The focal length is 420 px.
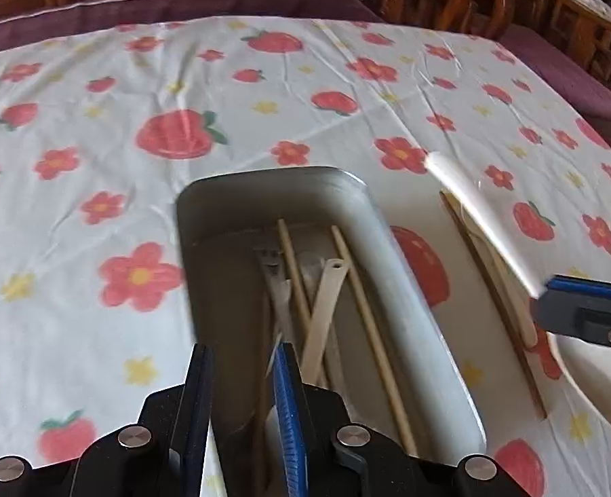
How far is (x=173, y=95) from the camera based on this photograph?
40.2cm

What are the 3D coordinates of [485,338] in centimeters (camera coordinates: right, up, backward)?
(12.8, -6.1, -27.0)

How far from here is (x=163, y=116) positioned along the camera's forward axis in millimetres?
375

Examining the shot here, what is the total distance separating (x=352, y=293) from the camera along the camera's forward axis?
0.27m

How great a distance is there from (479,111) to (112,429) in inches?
20.25

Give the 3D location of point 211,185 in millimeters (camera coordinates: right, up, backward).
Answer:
(-57, 39, -250)

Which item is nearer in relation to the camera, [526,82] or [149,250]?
[149,250]

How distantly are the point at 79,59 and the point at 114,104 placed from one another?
5.83 inches

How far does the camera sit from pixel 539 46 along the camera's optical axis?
109.4 cm

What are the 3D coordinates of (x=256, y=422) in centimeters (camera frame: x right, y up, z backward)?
(-2.4, -9.2, -20.6)

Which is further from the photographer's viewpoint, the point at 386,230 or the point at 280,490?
the point at 386,230

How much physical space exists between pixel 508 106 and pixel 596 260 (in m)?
0.27

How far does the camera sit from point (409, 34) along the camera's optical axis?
622 millimetres

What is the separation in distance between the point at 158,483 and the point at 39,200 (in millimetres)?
299

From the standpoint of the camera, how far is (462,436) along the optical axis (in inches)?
7.24

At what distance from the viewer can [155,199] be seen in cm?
30.4

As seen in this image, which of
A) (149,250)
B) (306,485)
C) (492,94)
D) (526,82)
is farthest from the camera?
(526,82)

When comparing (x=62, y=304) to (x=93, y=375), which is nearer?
(x=93, y=375)

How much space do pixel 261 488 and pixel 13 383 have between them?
0.16m

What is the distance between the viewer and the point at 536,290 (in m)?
0.16

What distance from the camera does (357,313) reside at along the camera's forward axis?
0.27 m

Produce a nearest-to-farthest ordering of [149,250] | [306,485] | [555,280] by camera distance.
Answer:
[306,485], [555,280], [149,250]

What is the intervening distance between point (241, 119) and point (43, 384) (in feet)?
0.96
